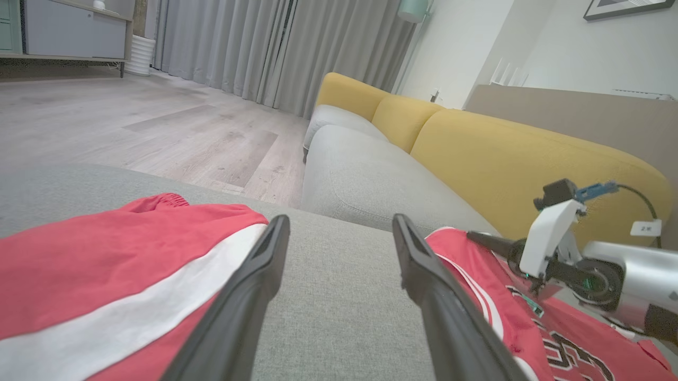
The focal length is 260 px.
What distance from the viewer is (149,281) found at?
167 mm

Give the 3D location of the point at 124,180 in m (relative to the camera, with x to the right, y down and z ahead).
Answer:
(-0.274, -0.027, 0.322)

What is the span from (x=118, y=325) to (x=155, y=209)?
5.34 inches

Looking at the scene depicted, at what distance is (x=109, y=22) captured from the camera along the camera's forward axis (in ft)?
6.018

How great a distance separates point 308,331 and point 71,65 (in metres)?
3.104

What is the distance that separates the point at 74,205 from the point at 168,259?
16.6cm

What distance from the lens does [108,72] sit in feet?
7.184

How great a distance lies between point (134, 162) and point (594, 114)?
1.844 metres

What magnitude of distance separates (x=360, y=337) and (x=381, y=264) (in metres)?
0.122

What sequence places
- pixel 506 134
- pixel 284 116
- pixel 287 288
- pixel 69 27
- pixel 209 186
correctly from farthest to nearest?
pixel 284 116, pixel 69 27, pixel 209 186, pixel 506 134, pixel 287 288

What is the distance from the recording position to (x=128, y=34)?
2067 millimetres

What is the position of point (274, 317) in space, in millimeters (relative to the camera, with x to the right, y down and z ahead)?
(-52, 94, 209)

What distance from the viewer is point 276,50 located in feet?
10.251

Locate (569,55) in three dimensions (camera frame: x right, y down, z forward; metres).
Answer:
(1.289, -0.824, 1.384)

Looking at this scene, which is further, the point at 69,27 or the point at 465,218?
the point at 69,27

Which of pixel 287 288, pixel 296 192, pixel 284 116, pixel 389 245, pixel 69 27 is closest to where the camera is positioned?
pixel 287 288

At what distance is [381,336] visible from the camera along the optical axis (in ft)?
0.740

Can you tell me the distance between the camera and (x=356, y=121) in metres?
2.084

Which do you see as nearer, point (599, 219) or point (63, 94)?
point (599, 219)

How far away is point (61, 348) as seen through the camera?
122 mm

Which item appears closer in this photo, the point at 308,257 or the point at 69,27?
the point at 308,257

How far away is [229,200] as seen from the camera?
0.366m

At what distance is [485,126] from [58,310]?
1292 mm
